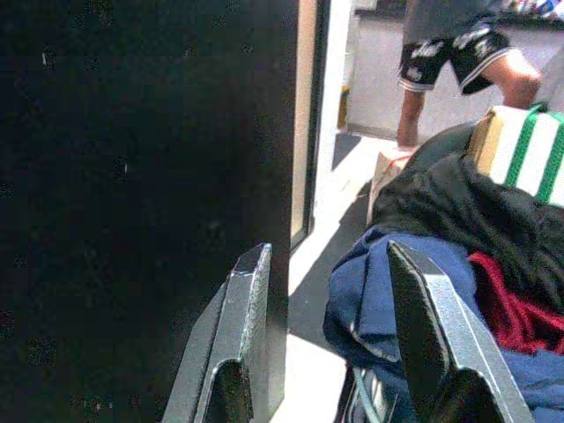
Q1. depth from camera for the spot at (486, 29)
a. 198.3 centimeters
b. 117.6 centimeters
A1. b. 117.6 centimeters

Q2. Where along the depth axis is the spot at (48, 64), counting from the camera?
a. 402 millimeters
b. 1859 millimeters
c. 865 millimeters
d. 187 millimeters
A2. d. 187 millimeters

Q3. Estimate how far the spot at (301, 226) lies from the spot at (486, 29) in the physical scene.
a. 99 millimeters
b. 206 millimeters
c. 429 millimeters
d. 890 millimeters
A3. d. 890 millimeters

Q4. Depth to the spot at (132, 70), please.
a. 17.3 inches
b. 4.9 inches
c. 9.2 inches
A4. c. 9.2 inches

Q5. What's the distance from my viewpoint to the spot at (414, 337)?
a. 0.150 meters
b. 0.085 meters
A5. b. 0.085 meters

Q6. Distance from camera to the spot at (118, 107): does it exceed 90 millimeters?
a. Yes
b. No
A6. a. Yes

